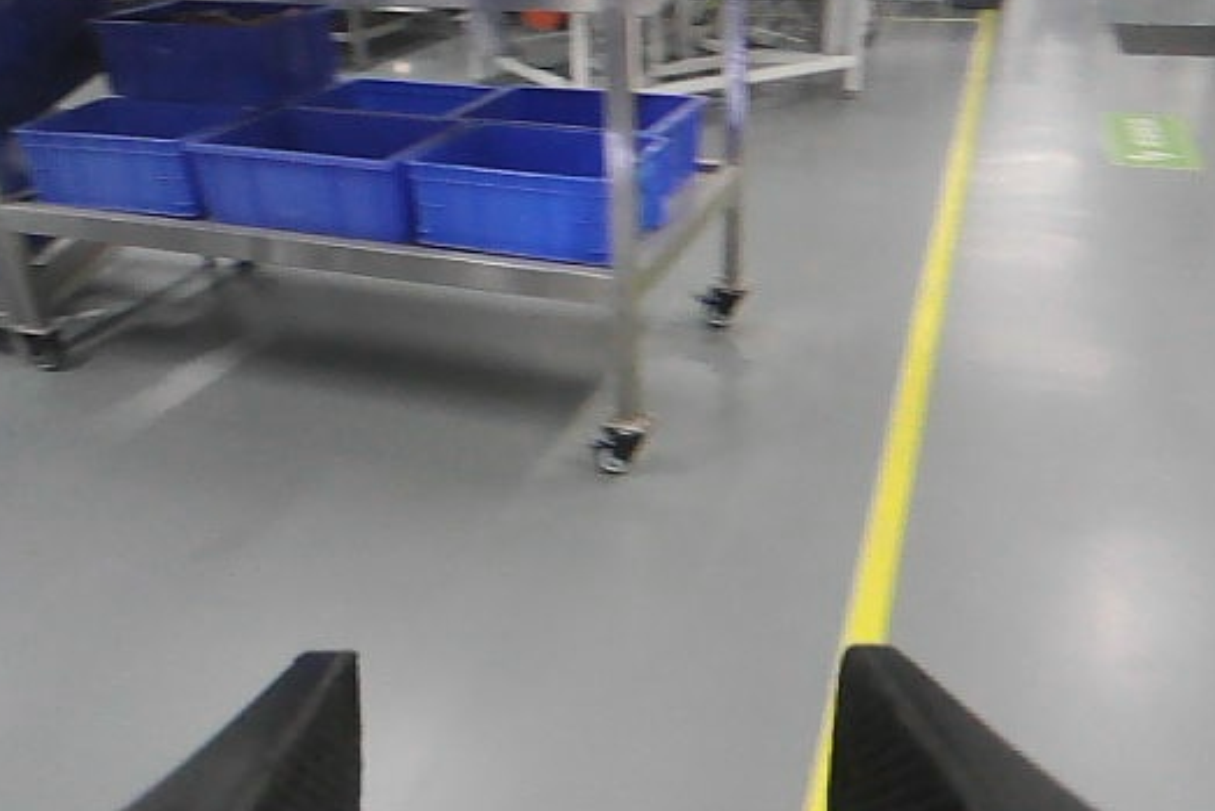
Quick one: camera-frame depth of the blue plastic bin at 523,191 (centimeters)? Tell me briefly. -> About 208.0 centimetres from the camera.
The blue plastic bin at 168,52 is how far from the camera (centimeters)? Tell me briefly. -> The depth is 260.2 centimetres.
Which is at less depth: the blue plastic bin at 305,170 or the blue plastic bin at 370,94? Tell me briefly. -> The blue plastic bin at 305,170 is nearer the lens.
